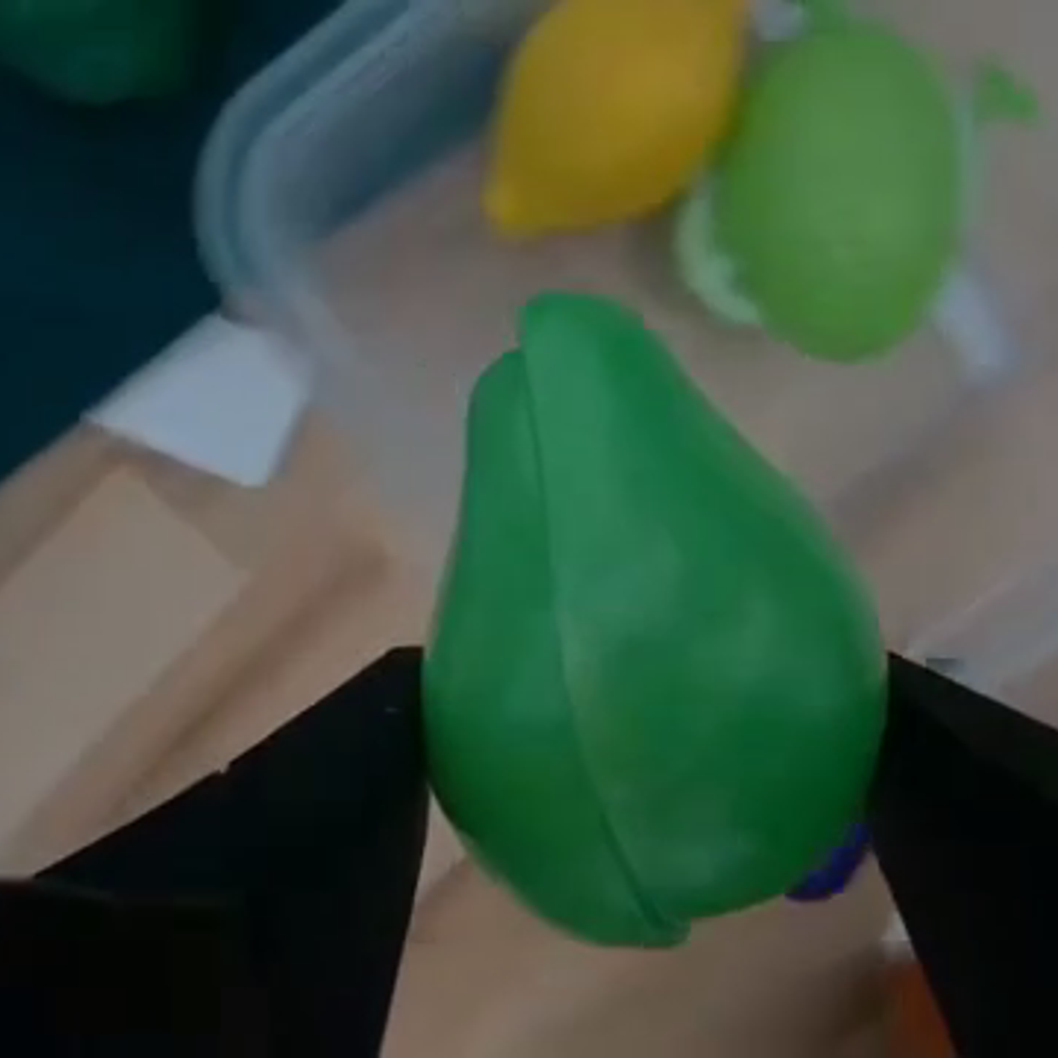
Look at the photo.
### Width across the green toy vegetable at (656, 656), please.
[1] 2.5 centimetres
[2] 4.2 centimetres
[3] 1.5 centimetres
2

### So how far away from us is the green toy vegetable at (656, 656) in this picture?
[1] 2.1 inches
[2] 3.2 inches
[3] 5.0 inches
2

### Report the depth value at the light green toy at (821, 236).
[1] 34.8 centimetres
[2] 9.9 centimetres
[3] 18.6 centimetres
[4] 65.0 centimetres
3

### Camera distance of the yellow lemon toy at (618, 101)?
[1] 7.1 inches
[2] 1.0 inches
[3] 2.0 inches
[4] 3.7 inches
1

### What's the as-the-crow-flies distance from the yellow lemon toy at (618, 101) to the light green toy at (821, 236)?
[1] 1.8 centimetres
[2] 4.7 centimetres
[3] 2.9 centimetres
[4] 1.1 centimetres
2

